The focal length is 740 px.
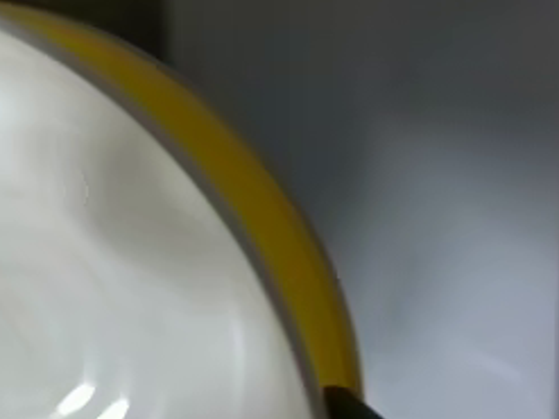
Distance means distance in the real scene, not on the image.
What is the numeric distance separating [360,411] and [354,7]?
0.077 metres

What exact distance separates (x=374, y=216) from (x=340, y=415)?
6.1cm

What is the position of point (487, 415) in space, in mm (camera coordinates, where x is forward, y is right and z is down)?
(151, 38, 38)

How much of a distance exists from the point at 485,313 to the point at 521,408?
19 mm

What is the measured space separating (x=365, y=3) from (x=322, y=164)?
30 mm

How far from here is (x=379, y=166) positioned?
14.3 cm

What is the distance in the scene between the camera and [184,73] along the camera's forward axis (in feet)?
0.475

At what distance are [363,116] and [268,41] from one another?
0.022 m

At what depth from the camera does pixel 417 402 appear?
0.501 feet

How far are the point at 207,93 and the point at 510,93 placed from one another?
54 millimetres

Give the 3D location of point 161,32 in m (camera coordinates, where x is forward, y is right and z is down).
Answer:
(0.144, -0.023, -0.035)

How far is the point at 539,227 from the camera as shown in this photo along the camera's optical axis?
14.2 centimetres

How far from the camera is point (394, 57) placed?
5.44 inches

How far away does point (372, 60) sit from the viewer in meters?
0.139

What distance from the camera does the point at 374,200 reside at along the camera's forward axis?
0.145m

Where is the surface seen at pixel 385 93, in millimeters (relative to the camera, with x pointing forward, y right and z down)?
(140, 18, -21)

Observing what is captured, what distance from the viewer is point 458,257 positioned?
145 millimetres

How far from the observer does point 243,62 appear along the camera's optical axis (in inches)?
5.61
